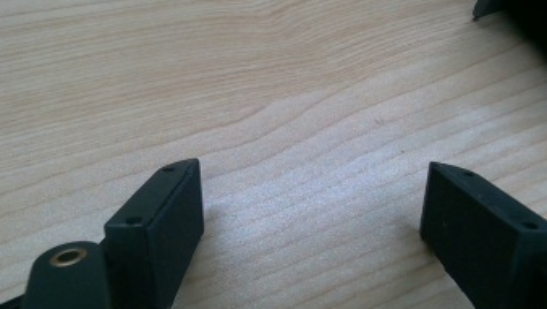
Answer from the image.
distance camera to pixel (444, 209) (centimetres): 8.3
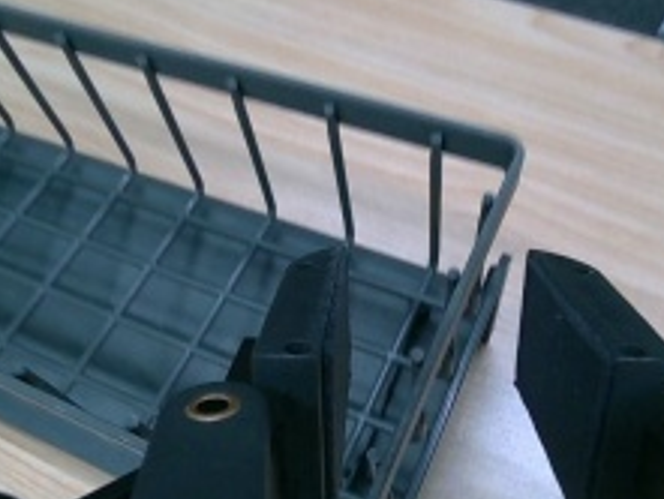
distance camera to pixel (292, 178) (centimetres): 27.8
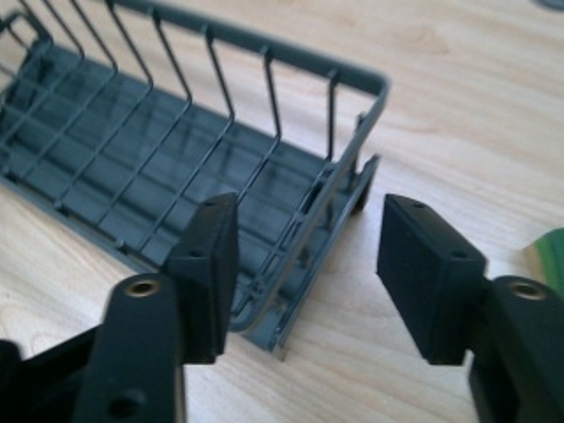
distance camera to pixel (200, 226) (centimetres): 9.2
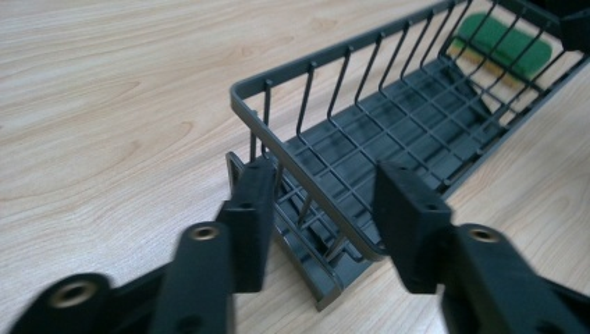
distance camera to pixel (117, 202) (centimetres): 19.8
